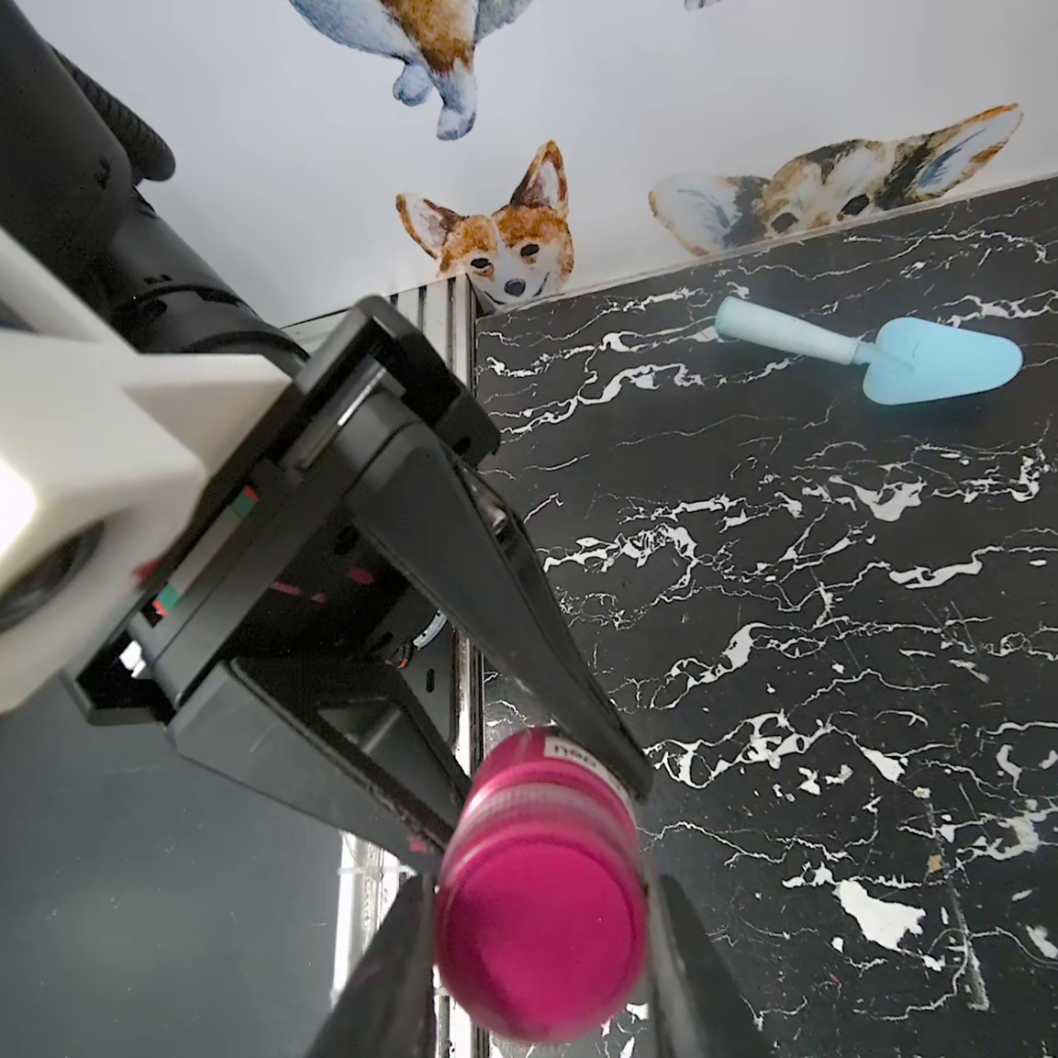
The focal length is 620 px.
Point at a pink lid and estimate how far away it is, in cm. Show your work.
Location: (544, 888)
Edge pixels: (440, 886), (642, 886)
Span in pixels = 642 - 440 = 202 px
Actual span ≈ 2.8 cm
Distance = focal length * actual span / span in pixels = 620 * 2.8 / 202 = 8.6 cm
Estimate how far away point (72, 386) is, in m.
0.064
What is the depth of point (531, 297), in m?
0.604
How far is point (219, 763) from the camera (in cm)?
11.8
